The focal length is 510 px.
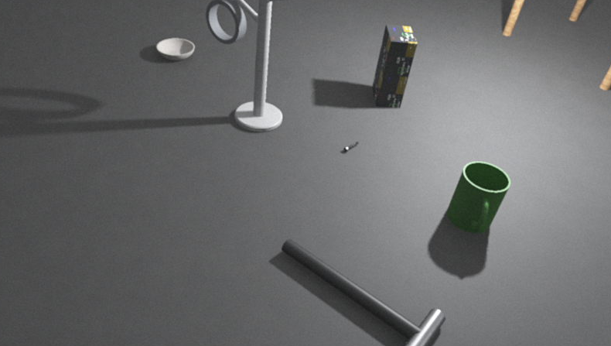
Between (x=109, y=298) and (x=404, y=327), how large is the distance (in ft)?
1.496

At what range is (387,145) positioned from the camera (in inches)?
46.05

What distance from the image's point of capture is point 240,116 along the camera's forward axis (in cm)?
117.2

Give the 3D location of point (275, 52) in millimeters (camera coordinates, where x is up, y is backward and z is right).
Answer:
(348, -1464, -86)

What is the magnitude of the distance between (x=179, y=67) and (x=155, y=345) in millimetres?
813

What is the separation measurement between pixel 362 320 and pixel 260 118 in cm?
55.6

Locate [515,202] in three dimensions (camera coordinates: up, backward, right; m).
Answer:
(-0.062, -1.063, 0.440)

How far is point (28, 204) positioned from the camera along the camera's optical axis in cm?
91.1

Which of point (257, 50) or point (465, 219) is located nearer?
point (465, 219)

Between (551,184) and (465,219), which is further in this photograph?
(551,184)

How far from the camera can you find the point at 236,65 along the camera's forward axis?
138.1 cm

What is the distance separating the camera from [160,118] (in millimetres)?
1157

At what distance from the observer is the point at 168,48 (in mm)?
1395

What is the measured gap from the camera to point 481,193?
918mm

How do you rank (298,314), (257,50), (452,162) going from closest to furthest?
1. (298,314)
2. (257,50)
3. (452,162)

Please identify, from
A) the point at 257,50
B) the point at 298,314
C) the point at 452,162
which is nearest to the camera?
the point at 298,314

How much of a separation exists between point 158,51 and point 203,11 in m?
0.345

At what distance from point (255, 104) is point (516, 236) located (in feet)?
2.028

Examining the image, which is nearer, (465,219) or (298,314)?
(298,314)

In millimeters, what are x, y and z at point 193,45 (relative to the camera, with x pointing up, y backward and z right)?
(347, -1382, -304)

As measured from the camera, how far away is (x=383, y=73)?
124.2 cm

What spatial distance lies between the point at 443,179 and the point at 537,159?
270 mm

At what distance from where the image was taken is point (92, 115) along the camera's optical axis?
113.6cm
